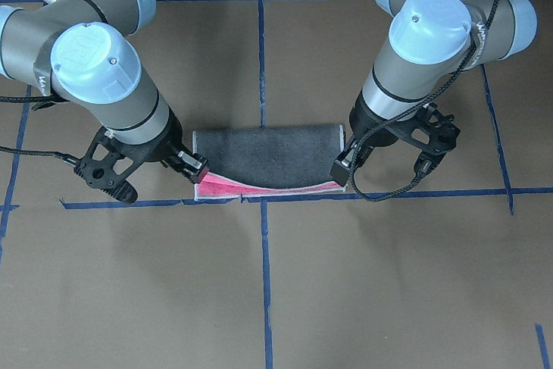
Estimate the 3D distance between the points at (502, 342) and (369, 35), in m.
0.556
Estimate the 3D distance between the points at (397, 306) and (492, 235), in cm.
19.1
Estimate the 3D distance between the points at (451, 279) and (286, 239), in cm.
25.9
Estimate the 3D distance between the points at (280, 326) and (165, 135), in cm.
32.6
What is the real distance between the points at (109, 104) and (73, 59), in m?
0.058
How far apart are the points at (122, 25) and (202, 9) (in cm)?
33.8
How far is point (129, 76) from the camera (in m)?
0.531
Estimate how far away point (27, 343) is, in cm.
73.1
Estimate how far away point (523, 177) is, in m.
0.872
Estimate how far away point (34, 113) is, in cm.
88.0
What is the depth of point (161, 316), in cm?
75.5
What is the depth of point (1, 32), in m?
0.553
